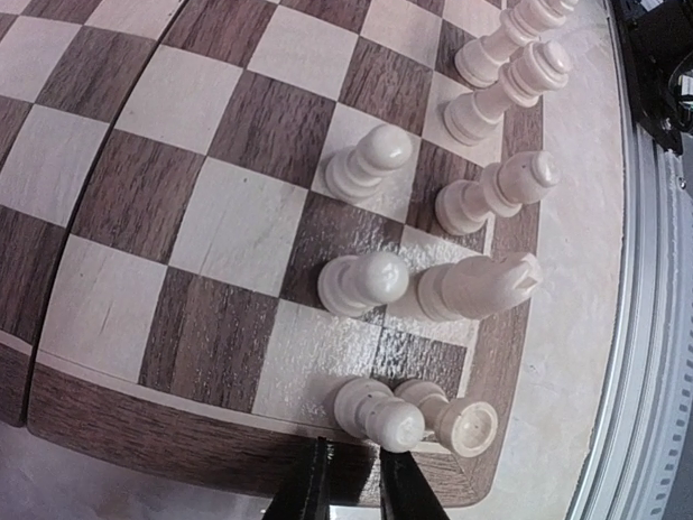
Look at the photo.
[request] Is point <664, 465> located more distant from the camera compared to point <228, 133>? Reply YES or NO.
[reply] YES
[request] what is distance of point <75, 27> to the camera
Give it in mm.
[reply] 90
[request] I want to know how far point <598, 122> is from the camera. Give it in mm.
[reply] 203
[request] how far is point <391, 59> from point <228, 133> in real life
Give it in mm.
[reply] 63
[request] For point <391, 59> and point <168, 229>, which is farther from the camera?
[reply] point <391, 59>
[request] How far is point <168, 229> located from point <75, 27>, in mm?
[reply] 78
[request] Distance of point <150, 373> from the lens, in mm?
[reply] 87
